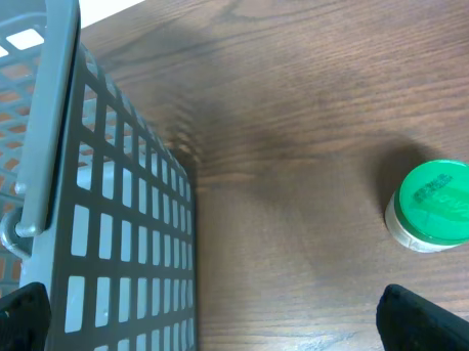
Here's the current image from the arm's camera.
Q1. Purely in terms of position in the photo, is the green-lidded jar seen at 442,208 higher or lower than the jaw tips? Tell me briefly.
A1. The green-lidded jar seen at 442,208 is higher in the photo.

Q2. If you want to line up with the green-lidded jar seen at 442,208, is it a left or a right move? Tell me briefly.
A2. From what I can see, right.

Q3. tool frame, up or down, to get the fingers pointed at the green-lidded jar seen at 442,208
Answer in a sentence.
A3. The gripper should go down.

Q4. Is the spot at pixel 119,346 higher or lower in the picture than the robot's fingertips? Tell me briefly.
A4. In the picture, the spot at pixel 119,346 appears lower than the robot's fingertips.

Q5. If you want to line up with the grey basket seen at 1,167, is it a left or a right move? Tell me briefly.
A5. From what I can see, left.

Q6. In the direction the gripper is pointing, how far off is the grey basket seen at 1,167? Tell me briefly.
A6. 292 millimeters in the pointing direction.

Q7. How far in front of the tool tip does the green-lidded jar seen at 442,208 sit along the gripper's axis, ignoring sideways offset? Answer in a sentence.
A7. It's 146 millimeters.

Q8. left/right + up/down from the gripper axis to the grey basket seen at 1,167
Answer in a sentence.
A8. Go 254 millimeters to the left and 82 millimeters down.

